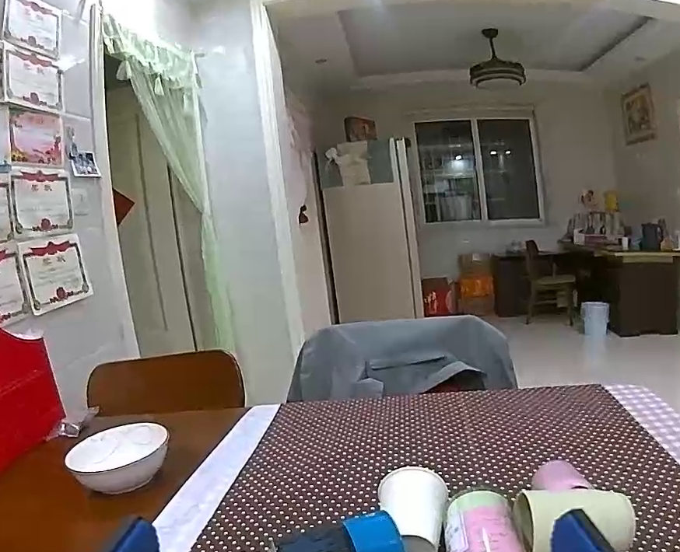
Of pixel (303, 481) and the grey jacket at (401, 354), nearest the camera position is pixel (303, 481).
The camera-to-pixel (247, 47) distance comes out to 247 centimetres.
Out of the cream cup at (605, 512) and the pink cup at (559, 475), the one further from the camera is the pink cup.
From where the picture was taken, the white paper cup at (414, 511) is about 40 centimetres away.
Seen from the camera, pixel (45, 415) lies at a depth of 85 centimetres.
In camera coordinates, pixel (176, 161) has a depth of 214 centimetres.
